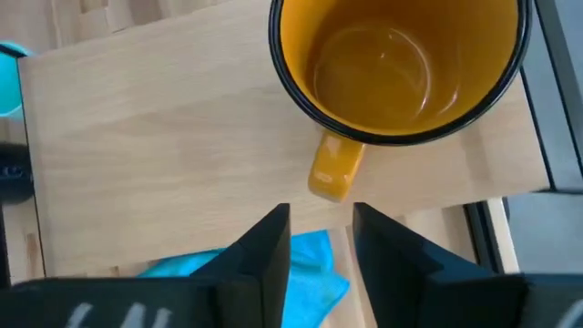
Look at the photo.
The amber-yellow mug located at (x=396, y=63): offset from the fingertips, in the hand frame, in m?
right by 0.059; up by 0.049; forward by 0.122
